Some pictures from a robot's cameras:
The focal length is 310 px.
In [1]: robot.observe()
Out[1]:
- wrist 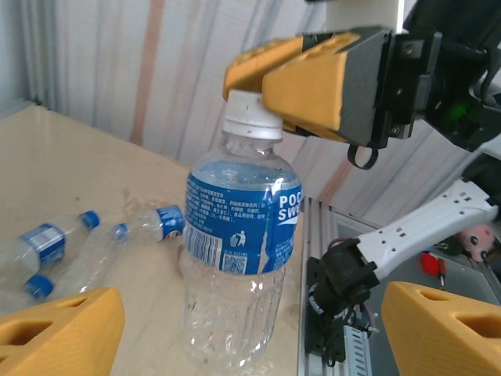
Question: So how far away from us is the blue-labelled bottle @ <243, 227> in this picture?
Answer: 6.0 inches from the camera.

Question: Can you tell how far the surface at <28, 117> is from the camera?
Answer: 26.9 inches.

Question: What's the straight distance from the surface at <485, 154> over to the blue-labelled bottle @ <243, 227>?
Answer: Estimated: 18.4 inches.

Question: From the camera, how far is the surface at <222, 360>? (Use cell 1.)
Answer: Close to 7.0 inches.

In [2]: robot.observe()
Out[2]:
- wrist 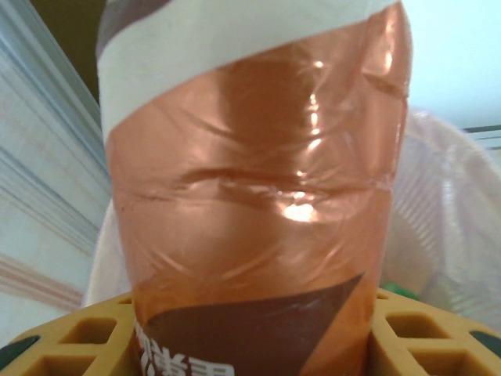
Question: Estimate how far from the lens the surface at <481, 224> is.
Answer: Close to 6.8 inches.

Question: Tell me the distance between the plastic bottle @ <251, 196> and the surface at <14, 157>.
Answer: Around 15.8 inches, point to point.

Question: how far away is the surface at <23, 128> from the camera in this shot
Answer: I'd estimate 14.2 inches.

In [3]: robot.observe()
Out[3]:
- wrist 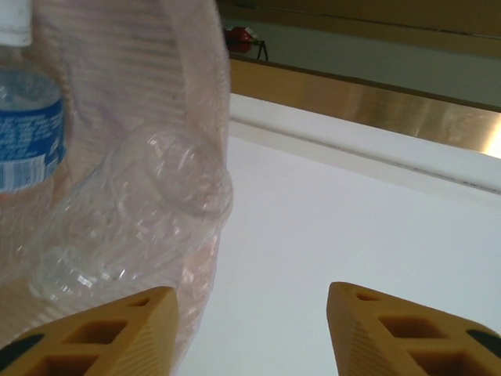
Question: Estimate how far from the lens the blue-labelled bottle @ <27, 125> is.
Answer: Maybe 5.7 inches.

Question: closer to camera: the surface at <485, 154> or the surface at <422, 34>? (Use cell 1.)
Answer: The surface at <422, 34>, it seems.

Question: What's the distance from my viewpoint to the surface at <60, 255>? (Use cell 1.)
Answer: The camera is 17.8 inches from the surface at <60, 255>.

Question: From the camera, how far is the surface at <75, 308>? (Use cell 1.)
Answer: The surface at <75, 308> sits about 3.0 inches away.

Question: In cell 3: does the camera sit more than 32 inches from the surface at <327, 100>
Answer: No.

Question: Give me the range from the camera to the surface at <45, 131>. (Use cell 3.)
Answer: Approximately 6.0 inches.

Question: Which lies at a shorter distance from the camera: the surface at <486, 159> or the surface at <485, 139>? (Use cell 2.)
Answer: It looks like the surface at <486, 159> is nearer.

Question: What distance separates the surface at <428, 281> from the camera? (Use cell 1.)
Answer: It's 28.6 inches away.

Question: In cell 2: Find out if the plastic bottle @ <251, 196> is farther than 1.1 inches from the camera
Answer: Yes.

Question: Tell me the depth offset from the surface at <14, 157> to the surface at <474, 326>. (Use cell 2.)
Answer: That's about -11.1 inches.

